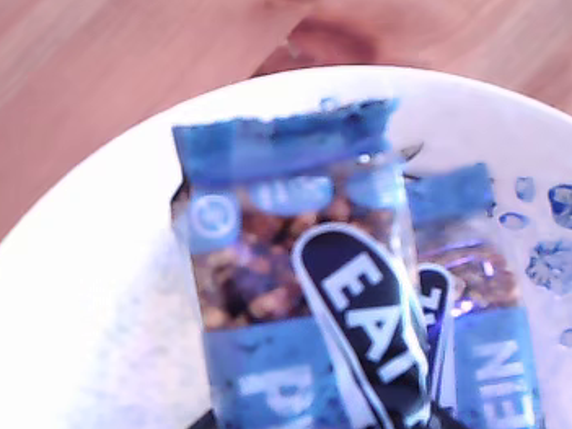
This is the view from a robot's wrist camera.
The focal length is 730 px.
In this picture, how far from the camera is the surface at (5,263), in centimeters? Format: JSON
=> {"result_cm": 15.9}
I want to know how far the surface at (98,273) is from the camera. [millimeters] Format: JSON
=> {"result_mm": 174}
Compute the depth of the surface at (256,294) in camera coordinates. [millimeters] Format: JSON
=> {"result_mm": 108}
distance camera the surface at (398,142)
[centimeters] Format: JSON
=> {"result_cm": 18.5}
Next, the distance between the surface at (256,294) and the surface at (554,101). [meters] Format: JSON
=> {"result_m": 0.144}
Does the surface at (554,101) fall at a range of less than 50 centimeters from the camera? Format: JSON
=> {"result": true}
